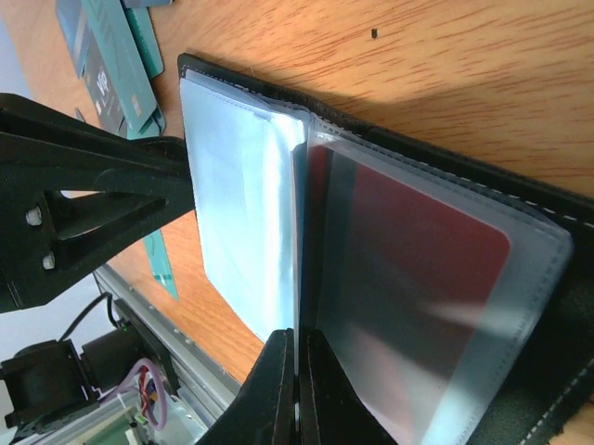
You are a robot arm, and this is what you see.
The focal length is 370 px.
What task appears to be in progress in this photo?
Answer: Handling an open card holder
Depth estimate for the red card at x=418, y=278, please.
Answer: 0.082 m
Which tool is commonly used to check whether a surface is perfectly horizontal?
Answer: A spirit level
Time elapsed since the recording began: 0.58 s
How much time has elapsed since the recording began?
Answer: 0.58 s
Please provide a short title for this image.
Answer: Robotic Grippers at a Wooden Tabletop
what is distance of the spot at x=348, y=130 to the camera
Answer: 0.092 m
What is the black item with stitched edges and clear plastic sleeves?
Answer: It appears to be an open wallet or card holder.
